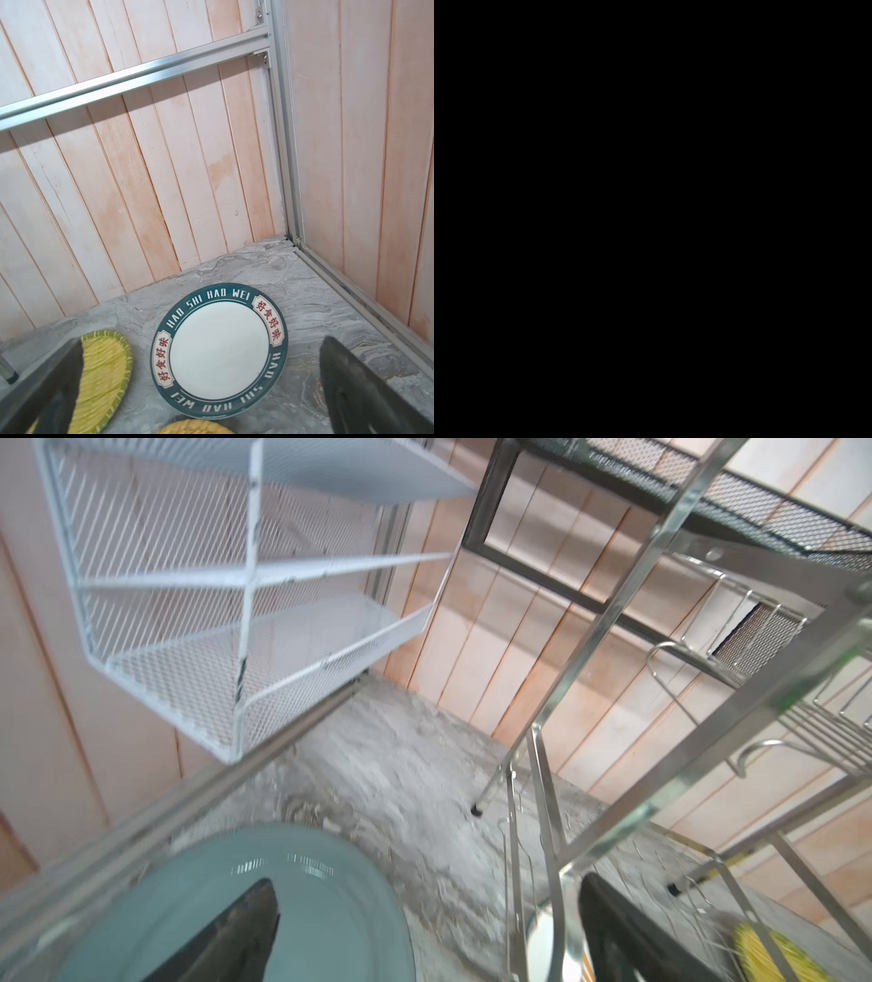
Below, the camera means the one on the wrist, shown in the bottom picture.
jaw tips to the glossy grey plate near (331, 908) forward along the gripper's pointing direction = 3.9 inches
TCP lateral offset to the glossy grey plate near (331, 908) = Left 3.2 inches
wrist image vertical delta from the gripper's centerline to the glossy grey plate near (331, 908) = Down 6.5 inches
